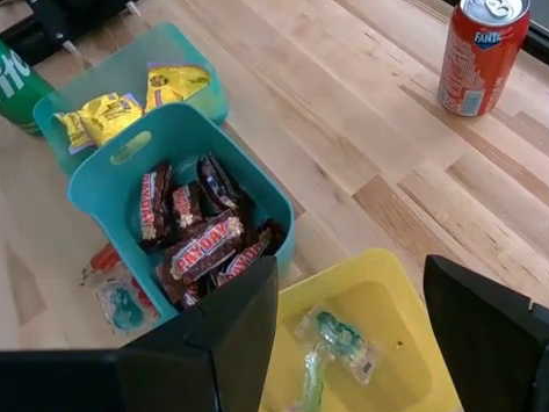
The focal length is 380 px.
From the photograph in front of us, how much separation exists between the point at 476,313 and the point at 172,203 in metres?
0.375

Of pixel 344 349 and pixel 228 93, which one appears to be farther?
pixel 228 93

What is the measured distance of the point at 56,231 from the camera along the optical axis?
45.8 centimetres

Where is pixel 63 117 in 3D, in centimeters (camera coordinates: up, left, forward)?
(10.2, 24.1, 46.4)

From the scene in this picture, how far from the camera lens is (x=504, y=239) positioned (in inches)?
13.08

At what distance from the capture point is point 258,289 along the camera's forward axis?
0.271 feet

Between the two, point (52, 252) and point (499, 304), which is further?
point (52, 252)

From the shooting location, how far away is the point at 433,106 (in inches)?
16.06

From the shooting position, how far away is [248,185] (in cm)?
39.1

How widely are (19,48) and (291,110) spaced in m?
0.417

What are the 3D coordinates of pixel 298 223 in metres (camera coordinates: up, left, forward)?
(-0.018, -0.026, 0.390)

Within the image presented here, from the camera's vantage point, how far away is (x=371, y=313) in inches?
13.23

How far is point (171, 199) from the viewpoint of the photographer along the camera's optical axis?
41.7 cm

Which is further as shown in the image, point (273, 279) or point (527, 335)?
point (273, 279)

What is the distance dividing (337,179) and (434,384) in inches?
8.48

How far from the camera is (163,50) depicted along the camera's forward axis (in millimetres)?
476

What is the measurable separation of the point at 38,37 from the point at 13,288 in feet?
1.180

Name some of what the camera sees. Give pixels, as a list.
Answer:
- yellow bin (407, 276)
